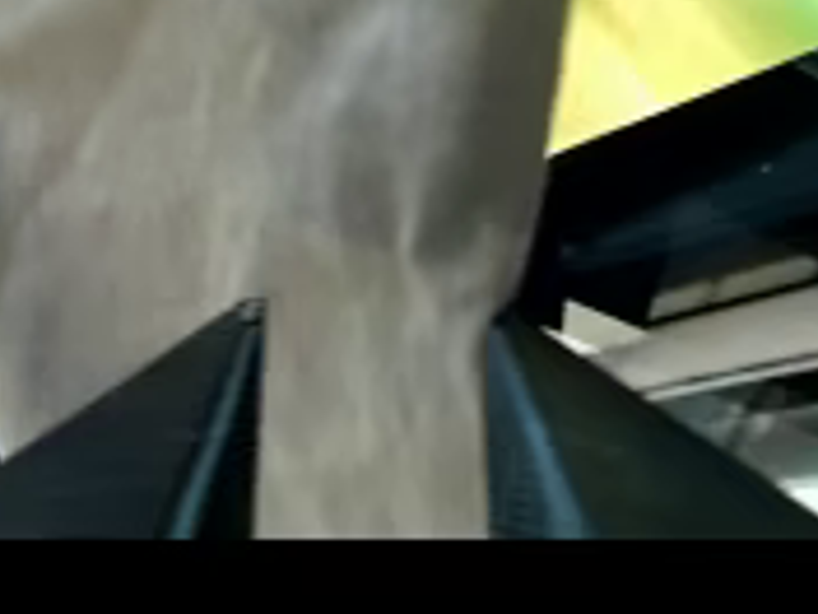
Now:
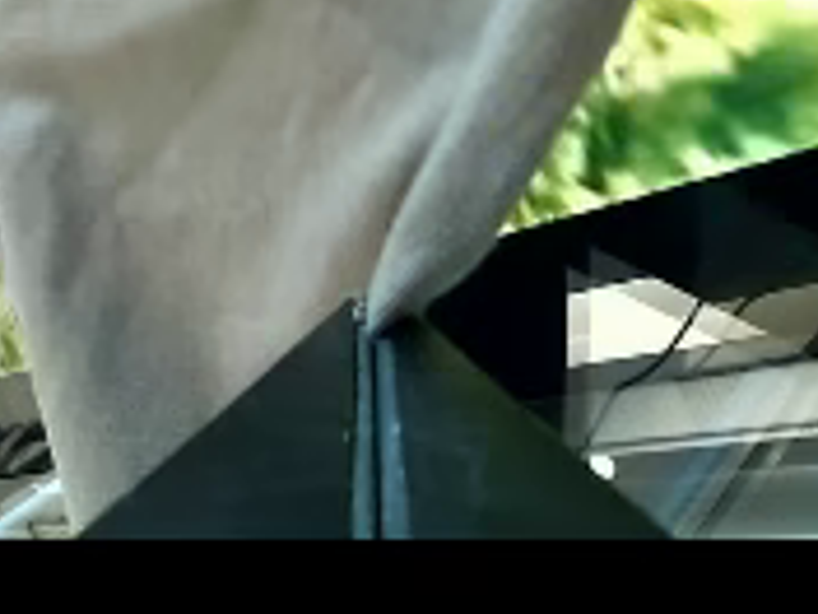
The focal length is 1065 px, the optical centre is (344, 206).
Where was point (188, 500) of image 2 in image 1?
on the gripper
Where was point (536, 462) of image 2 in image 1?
on the gripper
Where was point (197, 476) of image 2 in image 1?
on the gripper
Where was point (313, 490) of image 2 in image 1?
on the gripper
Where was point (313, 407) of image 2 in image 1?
on the gripper
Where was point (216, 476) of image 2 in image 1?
on the gripper
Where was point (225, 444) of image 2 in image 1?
on the gripper
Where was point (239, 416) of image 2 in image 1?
on the gripper
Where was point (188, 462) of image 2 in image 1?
on the gripper
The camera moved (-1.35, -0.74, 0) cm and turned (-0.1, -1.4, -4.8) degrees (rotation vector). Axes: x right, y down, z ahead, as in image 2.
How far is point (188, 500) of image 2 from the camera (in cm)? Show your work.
Same point in image 1: it moves with the camera, so can't triangulate
Depth by eye ≈ 10.2 cm
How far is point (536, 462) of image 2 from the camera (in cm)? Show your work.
Same point in image 1: it moves with the camera, so can't triangulate
Depth by eye ≈ 11.1 cm
